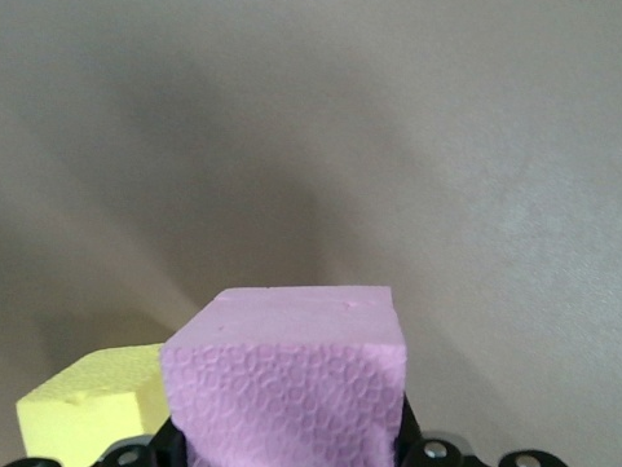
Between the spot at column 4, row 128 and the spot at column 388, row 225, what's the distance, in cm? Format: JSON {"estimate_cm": 20.7}
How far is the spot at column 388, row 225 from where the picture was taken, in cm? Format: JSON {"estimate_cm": 24.0}
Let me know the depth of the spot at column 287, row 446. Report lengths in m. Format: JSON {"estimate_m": 0.121}
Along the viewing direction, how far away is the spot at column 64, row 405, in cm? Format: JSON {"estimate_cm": 21.8}
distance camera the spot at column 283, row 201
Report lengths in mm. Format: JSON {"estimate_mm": 247}
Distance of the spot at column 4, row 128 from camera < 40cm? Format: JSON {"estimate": true}
